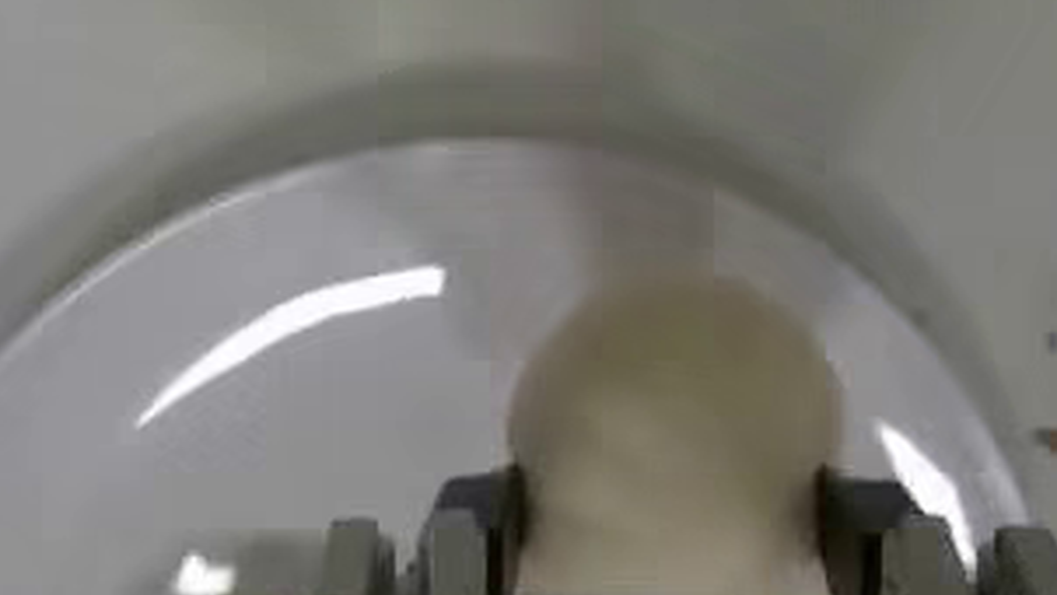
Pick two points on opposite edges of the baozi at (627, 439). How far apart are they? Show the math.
Actual size ~ 6.5 cm
Edges: (509, 439), (838, 439)
Size in the image = 838 - 509 = 329 px
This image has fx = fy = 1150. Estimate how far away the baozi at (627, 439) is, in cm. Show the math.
Depth = focal length * actual size / size in the image = 1150 * 6.5 / 329 = 22.7 cm
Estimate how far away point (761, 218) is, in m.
0.331
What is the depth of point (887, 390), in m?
0.332
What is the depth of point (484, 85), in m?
0.331
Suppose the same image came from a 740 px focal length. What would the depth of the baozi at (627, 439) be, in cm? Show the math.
Depth = focal length * actual size / size in the image = 740 * 6.5 / 329 = 14.6 cm
